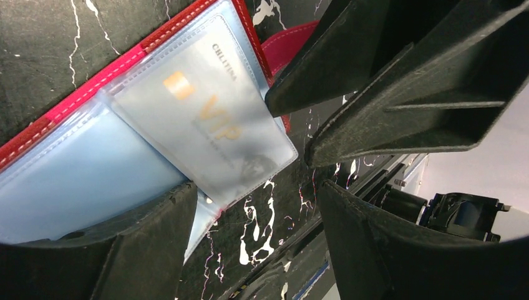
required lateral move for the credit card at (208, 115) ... Left.
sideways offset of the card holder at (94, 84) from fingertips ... Left: 6.1 cm.
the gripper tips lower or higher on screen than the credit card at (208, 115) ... Lower.
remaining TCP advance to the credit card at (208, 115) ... 1.9 cm.
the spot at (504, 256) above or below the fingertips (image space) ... Below.
